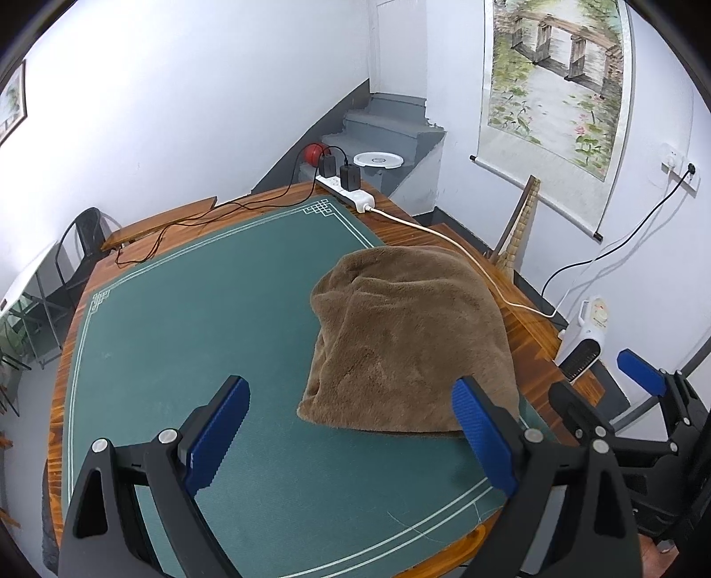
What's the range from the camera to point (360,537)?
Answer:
22.8cm, roughly.
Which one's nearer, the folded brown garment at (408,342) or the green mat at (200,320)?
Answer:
The folded brown garment is in front.
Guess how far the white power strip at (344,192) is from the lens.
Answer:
Roughly 69.0cm.
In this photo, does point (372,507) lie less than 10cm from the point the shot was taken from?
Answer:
no
